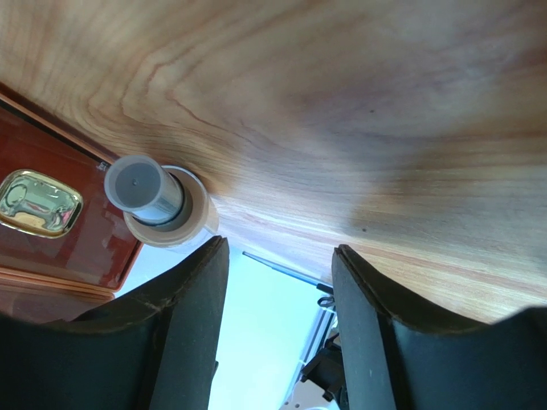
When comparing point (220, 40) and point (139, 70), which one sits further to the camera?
point (139, 70)

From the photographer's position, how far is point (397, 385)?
63 millimetres

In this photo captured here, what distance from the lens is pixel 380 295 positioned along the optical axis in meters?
0.088

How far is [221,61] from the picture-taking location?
6.1cm

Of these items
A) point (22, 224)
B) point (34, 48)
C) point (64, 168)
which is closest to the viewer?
point (34, 48)

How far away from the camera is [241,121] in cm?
8.3

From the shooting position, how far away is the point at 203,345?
0.342 feet

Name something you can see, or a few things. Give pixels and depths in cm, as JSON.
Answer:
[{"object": "drawer", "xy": [35, 156], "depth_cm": 17.5}]

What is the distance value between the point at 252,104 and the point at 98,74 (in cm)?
4.8

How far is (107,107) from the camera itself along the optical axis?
119 mm

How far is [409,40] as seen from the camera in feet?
0.128

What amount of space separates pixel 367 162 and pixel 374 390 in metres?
0.050

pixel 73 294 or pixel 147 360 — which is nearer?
pixel 147 360

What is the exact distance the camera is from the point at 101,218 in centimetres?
21.2

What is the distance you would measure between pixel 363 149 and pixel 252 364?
84.3 centimetres

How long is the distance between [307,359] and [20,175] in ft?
2.790

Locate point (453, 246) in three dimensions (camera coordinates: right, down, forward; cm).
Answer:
(5.1, 1.2, 10.2)

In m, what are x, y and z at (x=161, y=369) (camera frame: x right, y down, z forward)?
(-0.021, 0.031, 0.070)
